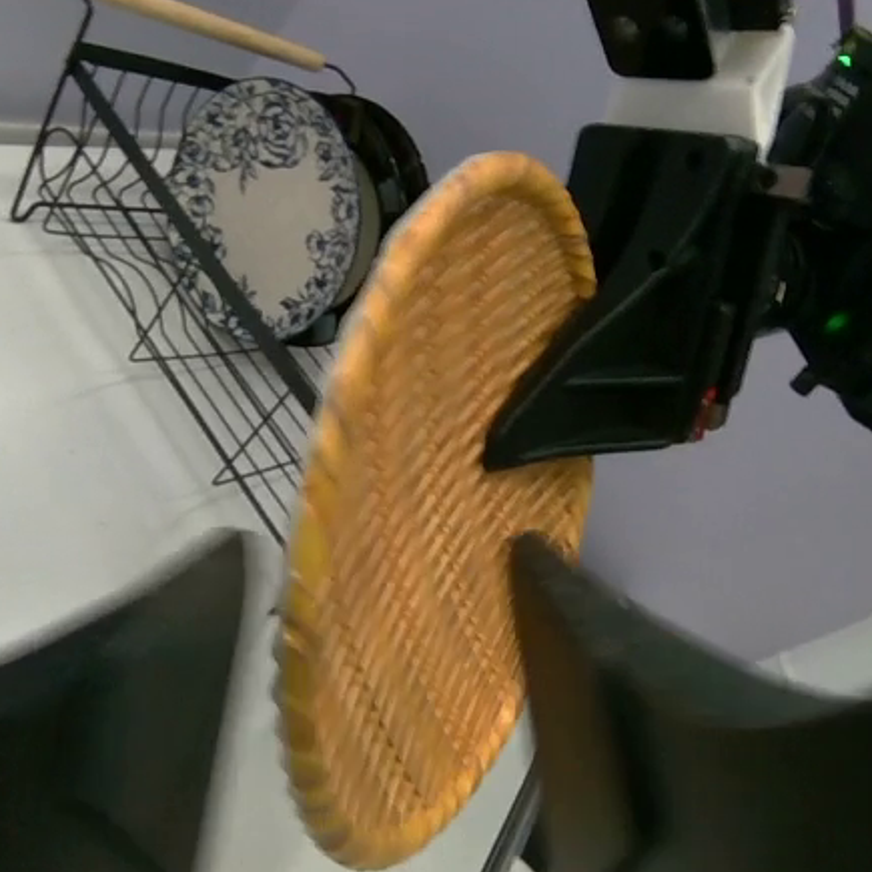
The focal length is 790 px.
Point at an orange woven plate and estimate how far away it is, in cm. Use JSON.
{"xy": [399, 684], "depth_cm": 19.0}
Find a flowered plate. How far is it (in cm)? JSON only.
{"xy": [263, 177], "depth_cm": 66.5}
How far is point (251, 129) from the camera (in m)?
0.661
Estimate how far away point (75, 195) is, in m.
0.705
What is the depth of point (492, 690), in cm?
23.4
